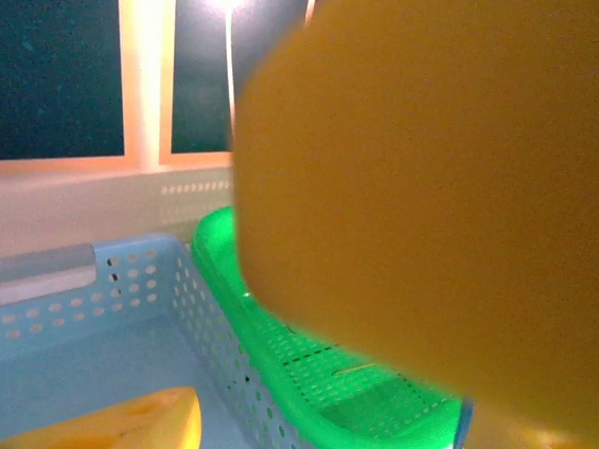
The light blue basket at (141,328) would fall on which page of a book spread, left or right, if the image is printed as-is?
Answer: Left.
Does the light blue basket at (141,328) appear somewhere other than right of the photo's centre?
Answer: Yes.
